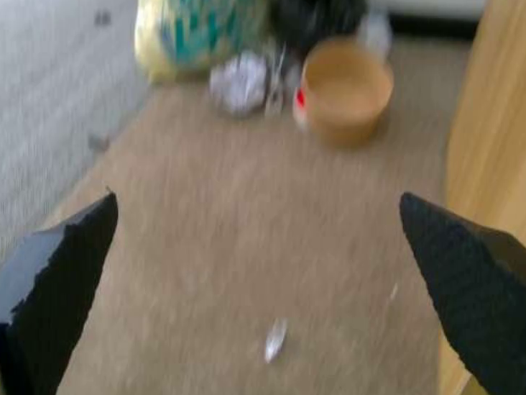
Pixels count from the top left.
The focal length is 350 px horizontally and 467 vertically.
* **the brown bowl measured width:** 6 inches
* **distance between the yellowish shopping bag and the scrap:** 19 inches
